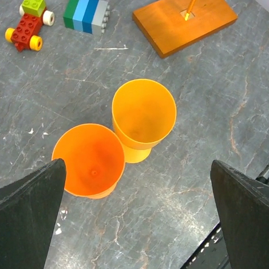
range to the orange cup near column 90, row 158: 36.8 centimeters
range to the yellow goblet near column 145, row 112: 37.7 centimeters
range to point column 20, row 198: 9.4 centimeters
range to point column 10, row 47: 49.3 centimeters
range to point column 187, row 162: 46.3 centimeters
